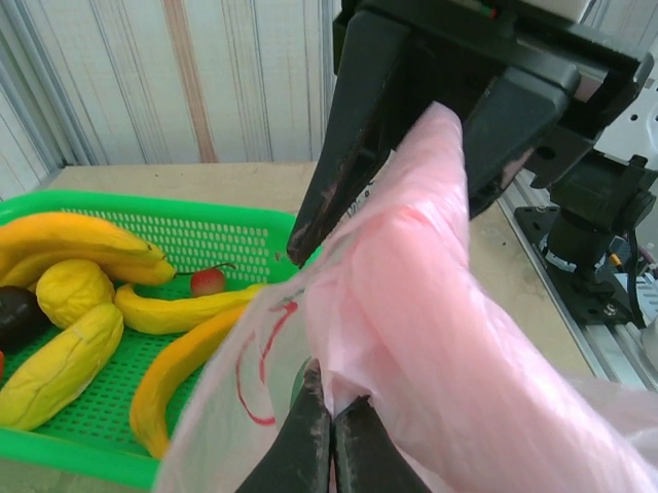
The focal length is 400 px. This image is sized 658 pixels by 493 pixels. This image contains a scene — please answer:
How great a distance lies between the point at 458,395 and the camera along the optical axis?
70mm

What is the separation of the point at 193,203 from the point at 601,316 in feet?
1.48

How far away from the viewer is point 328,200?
0.12 m

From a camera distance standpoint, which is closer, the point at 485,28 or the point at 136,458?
the point at 485,28

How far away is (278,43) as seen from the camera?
2.033ft

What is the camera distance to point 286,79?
65.5 cm

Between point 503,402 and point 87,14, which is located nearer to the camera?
point 503,402

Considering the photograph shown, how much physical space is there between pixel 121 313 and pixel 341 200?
1.162 ft

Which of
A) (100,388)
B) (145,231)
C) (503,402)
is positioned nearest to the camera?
(503,402)

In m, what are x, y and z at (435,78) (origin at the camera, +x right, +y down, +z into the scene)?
(0.035, -0.053, 0.128)

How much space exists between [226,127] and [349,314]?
27.09 inches

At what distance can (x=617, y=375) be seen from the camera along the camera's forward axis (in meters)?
0.38

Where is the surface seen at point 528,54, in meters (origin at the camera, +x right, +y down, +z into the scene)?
(0.059, -0.054, 0.114)

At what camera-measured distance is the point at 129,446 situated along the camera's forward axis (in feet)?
1.08

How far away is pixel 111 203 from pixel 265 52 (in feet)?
1.15

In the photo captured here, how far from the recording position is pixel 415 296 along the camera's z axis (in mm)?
76

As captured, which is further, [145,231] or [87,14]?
[87,14]

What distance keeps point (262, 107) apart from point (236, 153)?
103mm

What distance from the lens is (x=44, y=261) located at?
0.41m

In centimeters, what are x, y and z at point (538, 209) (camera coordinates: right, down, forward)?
(30.1, -4.9, 56.3)

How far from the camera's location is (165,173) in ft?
2.19

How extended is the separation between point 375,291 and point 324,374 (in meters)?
0.02

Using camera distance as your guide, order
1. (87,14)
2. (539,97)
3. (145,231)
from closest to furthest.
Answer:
(539,97) → (145,231) → (87,14)
